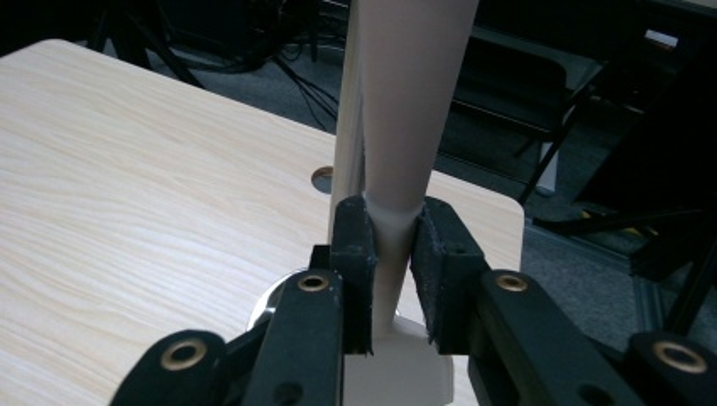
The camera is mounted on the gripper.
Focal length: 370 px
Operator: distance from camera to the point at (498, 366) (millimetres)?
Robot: 69mm
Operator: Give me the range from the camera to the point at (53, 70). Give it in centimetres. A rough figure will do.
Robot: 56cm
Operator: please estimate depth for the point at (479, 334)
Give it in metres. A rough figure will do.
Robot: 0.07m
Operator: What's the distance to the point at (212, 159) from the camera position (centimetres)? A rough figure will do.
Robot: 48cm
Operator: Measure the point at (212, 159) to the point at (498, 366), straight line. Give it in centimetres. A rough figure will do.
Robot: 47cm
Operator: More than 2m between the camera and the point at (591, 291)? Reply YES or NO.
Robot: NO
